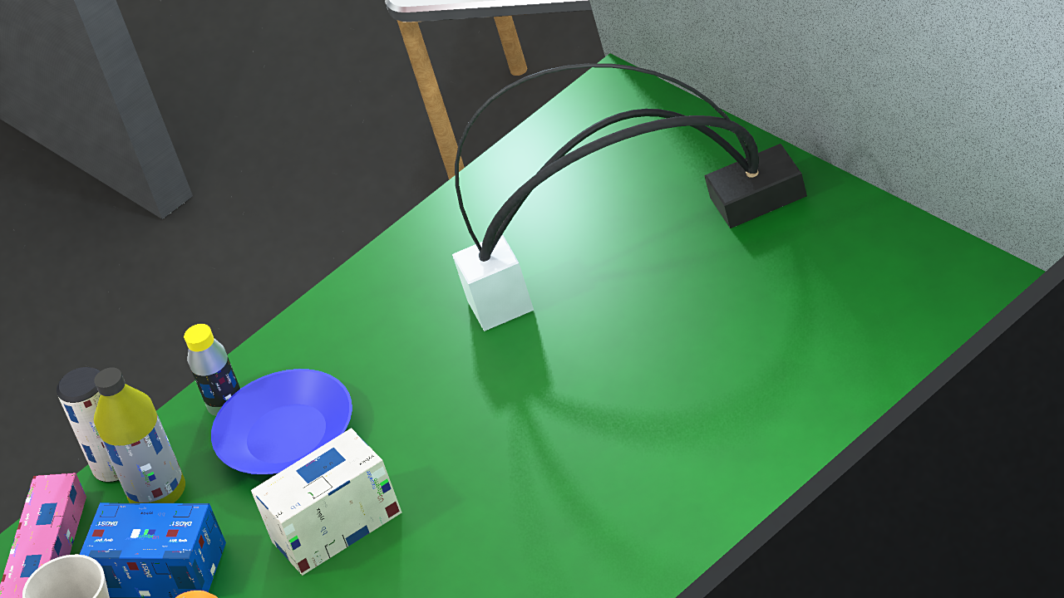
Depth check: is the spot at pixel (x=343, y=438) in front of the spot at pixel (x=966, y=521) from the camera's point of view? no
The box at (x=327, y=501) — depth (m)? It's about 3.72 metres away.
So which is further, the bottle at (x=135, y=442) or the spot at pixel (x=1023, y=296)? The bottle at (x=135, y=442), by depth.
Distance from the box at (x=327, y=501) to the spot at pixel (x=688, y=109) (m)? Roughly 0.74 metres.
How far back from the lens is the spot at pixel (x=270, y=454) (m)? About 3.89 metres from the camera.
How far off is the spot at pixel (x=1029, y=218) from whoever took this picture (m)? It's about 3.79 metres away.
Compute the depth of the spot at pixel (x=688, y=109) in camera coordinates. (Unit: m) About 4.16 metres.
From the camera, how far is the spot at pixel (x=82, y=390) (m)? Roughly 3.84 metres from the viewpoint.
